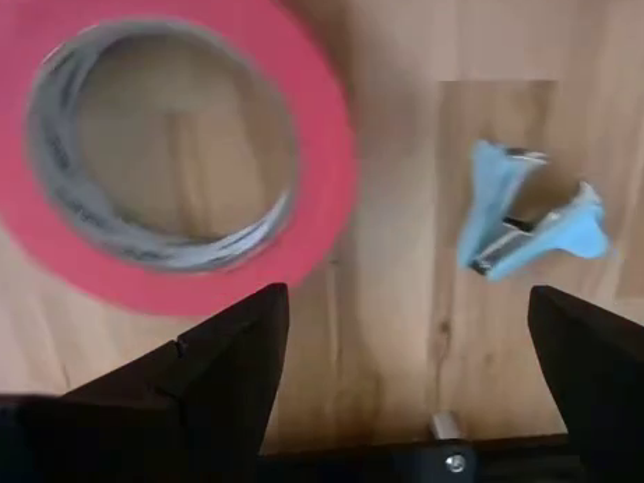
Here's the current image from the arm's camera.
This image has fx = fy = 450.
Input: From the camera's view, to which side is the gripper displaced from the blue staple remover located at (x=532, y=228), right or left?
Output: Left.
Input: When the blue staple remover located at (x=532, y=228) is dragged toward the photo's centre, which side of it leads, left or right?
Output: Left.
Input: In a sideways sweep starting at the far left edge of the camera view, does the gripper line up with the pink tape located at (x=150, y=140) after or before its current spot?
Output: Before.
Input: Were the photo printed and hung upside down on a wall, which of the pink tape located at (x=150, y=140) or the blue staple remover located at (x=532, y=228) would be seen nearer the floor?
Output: The pink tape.
